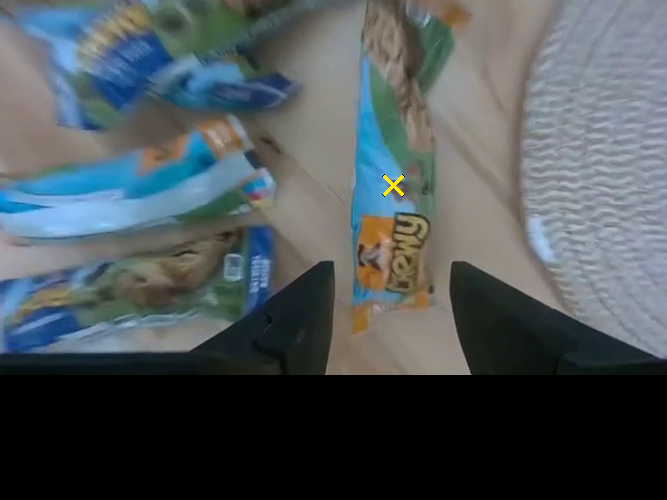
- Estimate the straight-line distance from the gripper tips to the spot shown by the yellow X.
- approx 3.4 cm
